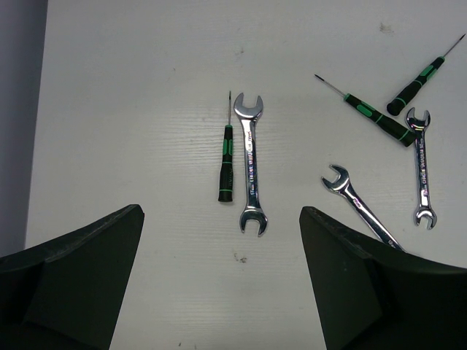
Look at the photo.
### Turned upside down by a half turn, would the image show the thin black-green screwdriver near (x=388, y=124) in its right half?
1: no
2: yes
1

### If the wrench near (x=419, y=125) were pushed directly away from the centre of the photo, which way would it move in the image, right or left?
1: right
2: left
1

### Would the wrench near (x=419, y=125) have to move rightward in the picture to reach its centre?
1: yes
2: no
2

